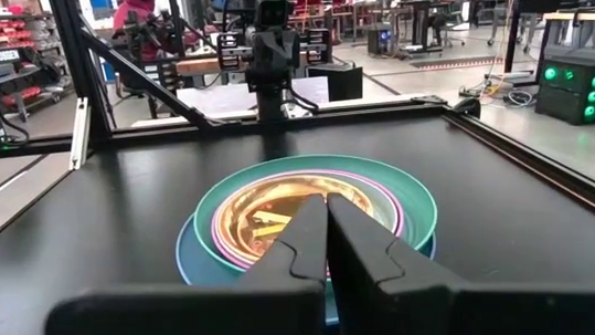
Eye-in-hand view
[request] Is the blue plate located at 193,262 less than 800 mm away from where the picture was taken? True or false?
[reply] true
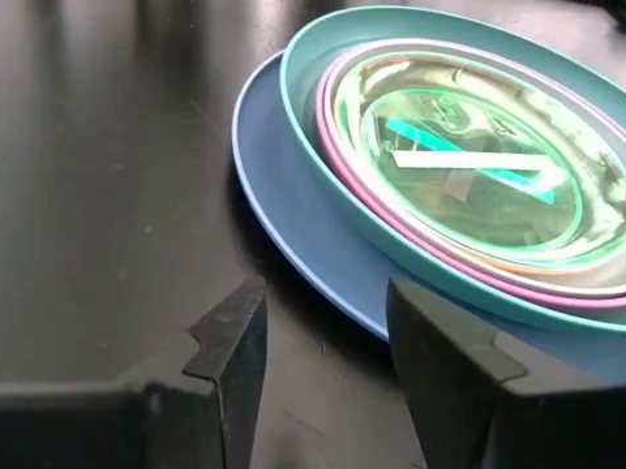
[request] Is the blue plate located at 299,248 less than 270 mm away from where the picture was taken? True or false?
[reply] true
